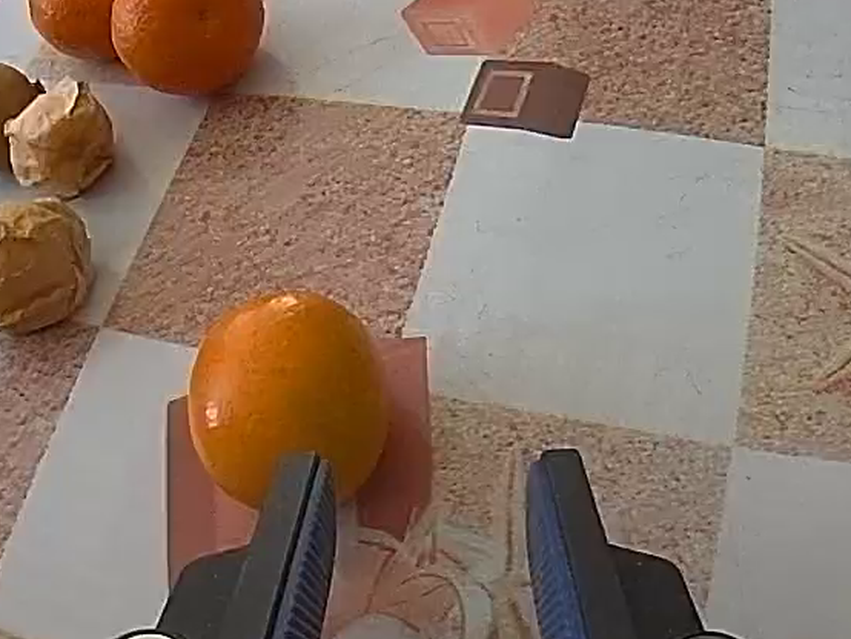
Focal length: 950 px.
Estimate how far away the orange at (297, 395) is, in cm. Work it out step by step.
Actual size: about 3.1 cm
Opposite edges: (188, 410), (383, 384)
Apparent size = sqrt((383 - 188)^2 + (410 - 384)^2) = 197 px
Distance from the camera = focal length * actual size / apparent size = 950 * 3.1 / 197 = 14.9 cm
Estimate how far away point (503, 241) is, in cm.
18.5
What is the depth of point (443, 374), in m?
0.171
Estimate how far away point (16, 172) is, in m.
0.201
